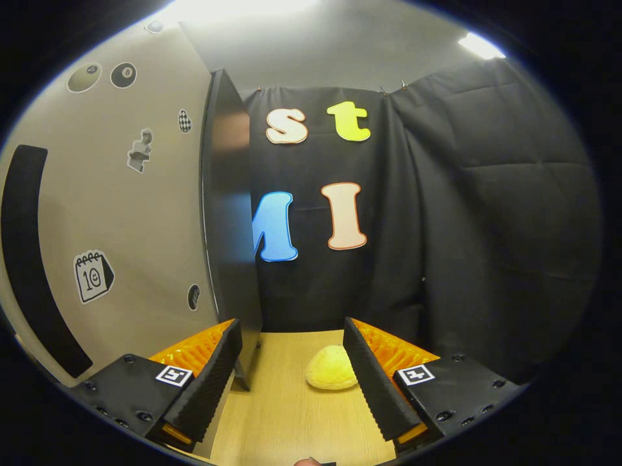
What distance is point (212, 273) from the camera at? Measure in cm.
33.4 cm
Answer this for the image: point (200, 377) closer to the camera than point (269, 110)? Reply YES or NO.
YES
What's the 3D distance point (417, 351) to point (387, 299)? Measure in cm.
86.9 cm
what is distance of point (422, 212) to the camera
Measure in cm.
81.2 cm
